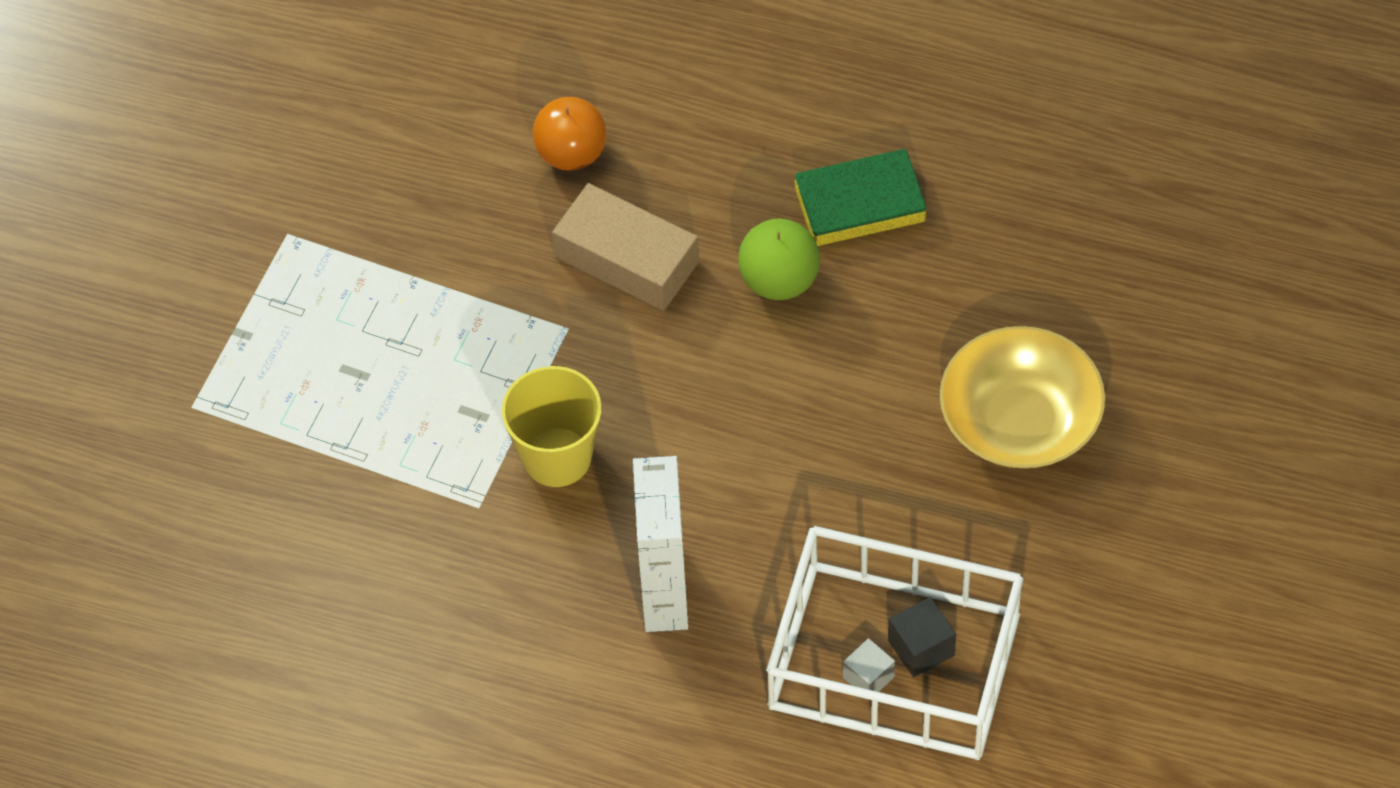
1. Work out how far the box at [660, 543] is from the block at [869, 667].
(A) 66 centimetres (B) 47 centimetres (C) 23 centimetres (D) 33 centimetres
C
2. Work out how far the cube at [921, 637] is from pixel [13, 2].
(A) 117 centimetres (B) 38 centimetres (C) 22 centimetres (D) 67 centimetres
A
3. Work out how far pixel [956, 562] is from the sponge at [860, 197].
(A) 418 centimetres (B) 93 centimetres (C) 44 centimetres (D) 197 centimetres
C
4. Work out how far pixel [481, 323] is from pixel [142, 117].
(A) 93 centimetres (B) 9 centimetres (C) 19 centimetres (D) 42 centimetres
D
